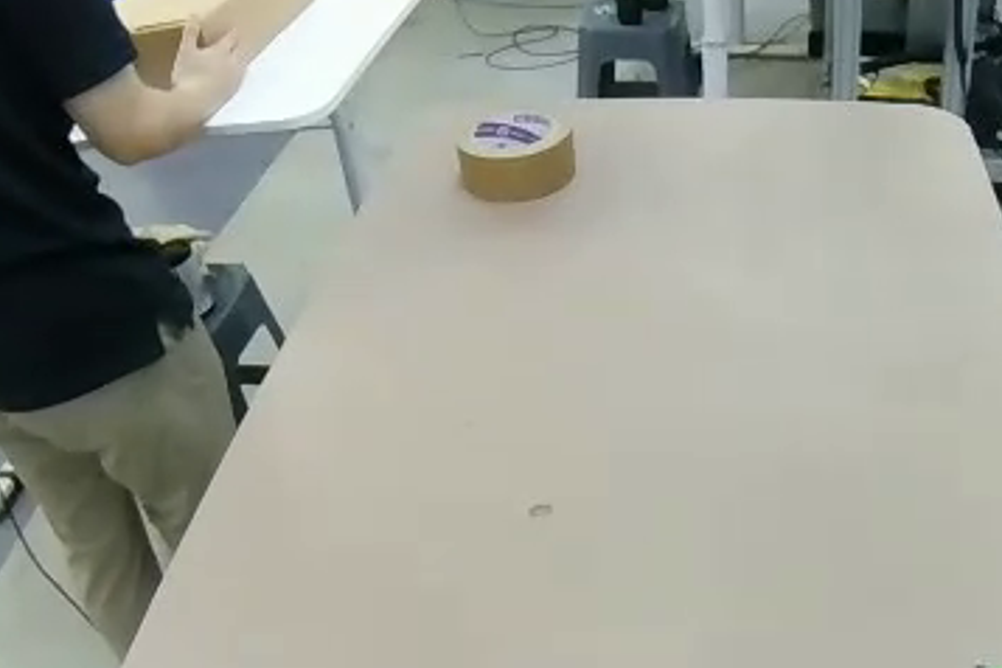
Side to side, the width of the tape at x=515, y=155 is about 10.6 cm.
